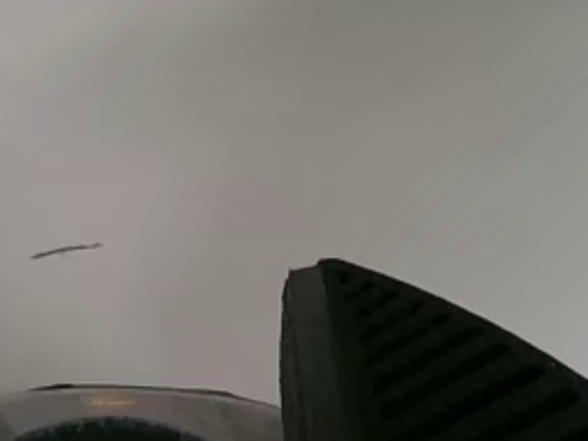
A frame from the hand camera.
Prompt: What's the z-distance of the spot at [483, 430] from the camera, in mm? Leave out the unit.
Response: 90

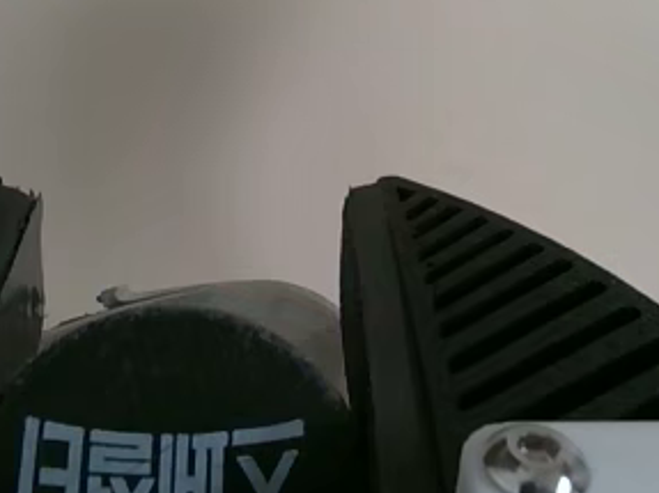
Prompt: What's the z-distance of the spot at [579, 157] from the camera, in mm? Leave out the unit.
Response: 307

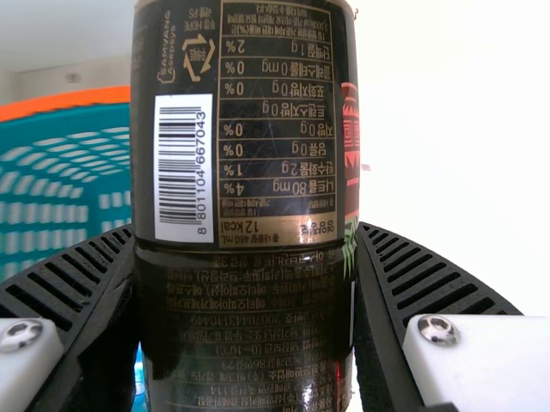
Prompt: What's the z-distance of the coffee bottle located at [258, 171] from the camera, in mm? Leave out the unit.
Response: 79

